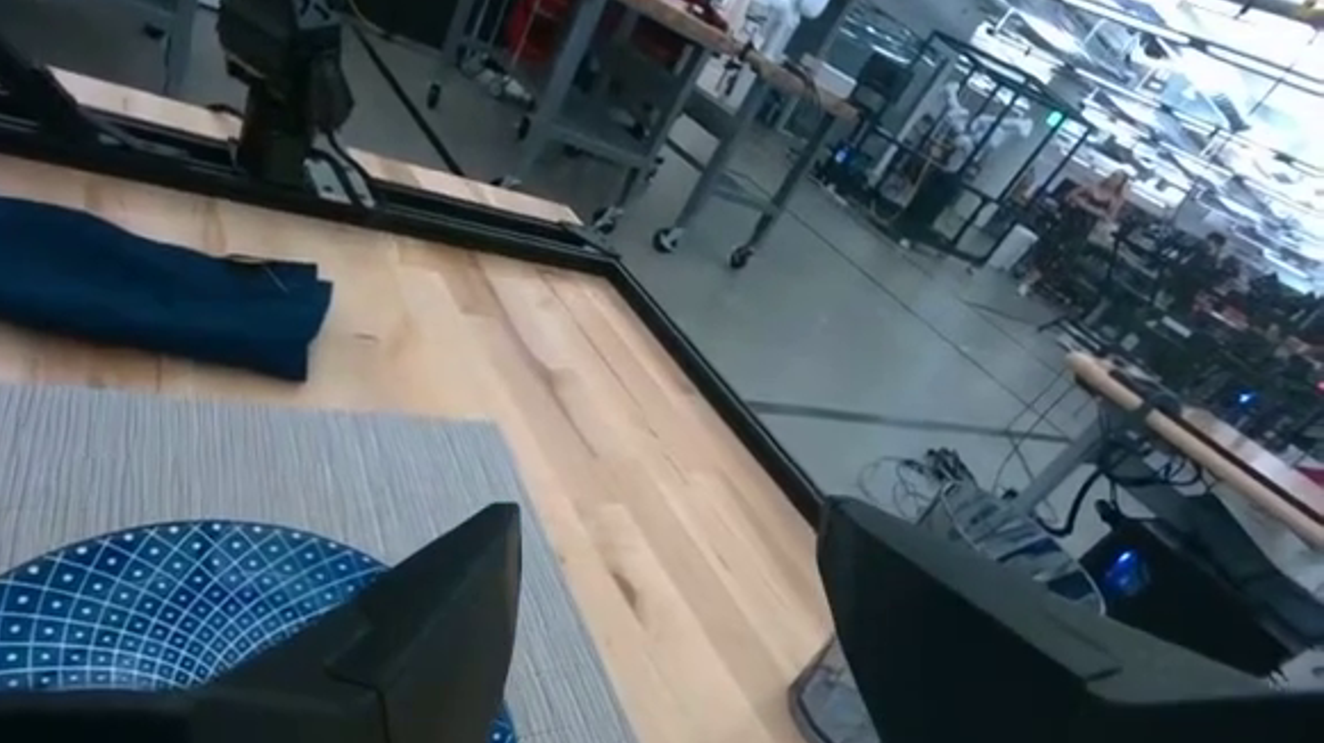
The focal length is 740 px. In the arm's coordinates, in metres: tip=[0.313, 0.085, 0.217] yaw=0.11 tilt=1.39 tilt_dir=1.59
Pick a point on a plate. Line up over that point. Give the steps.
Plate: at (140, 605)
Where the gripper would land: below the image
Offset right in the image ≈ -0.114 m
Offset up in the image ≈ 0.122 m
Image right, in the arm's axes = (cos(yaw), sin(yaw)) = (cos(0.11), sin(0.11)) = (0.994, 0.110)
Image up, in the arm's axes = (-sin(yaw), cos(yaw)) = (-0.110, 0.994)
Move = offset right · image right + offset up · image up = -0.114 · (0.994, 0.110) + 0.122 · (-0.110, 0.994) = (-0.127, 0.109) m
Goal = tip + move = (0.313, 0.085) + (-0.127, 0.109) = (0.186, 0.194) m
Distance to move = √((-0.127)² + 0.109²) = 0.167 m
Already lined up (within 0.02 m)? 0.167 ≥ 0.02, so no
